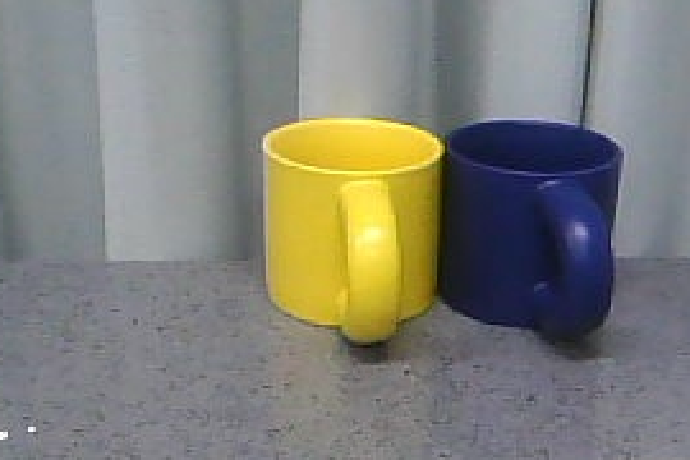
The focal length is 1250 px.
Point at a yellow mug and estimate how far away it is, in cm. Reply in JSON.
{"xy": [353, 182], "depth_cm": 57.4}
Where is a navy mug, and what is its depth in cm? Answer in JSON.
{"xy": [530, 187], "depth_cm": 57.9}
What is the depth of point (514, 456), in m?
0.510
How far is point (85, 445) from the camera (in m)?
0.506
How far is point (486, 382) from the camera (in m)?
0.568
